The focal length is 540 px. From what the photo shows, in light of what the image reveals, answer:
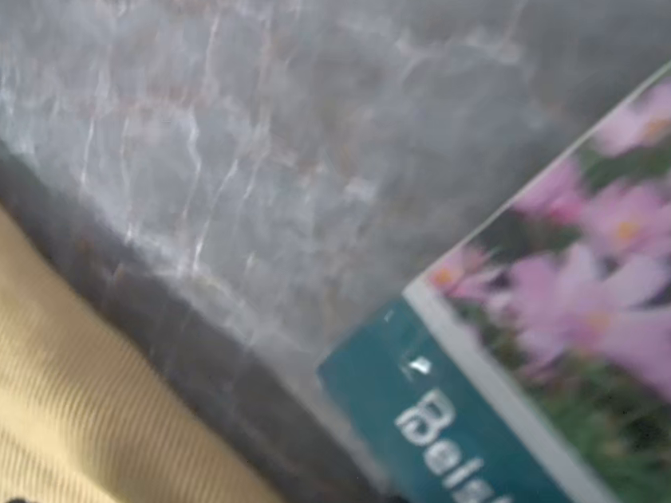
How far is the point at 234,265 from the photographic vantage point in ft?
0.37

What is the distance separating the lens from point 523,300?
98mm

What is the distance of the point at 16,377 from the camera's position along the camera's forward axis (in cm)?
10.2

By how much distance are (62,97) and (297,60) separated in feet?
0.20

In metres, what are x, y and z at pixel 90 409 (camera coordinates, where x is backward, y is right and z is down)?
(-0.101, -0.049, 0.030)

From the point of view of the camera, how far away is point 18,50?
12.6 centimetres

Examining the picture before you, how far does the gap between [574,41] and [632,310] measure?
0.132 ft

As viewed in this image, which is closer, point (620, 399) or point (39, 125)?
point (620, 399)

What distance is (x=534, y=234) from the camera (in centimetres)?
9.8

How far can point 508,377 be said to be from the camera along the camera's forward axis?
98 millimetres

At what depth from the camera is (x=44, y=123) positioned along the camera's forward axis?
0.12 m

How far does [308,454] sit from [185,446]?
25 mm

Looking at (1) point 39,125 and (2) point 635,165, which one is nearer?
(2) point 635,165

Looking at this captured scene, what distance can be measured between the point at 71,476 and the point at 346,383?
0.06m

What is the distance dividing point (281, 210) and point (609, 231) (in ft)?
0.18

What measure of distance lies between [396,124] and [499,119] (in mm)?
17

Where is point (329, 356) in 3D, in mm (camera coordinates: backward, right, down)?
(-108, -2, 19)

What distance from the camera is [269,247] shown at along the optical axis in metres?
0.11

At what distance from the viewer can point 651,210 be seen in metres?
0.09

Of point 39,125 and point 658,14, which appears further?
point 39,125

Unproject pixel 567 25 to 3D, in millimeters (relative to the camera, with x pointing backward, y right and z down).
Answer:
(-99, 36, -34)
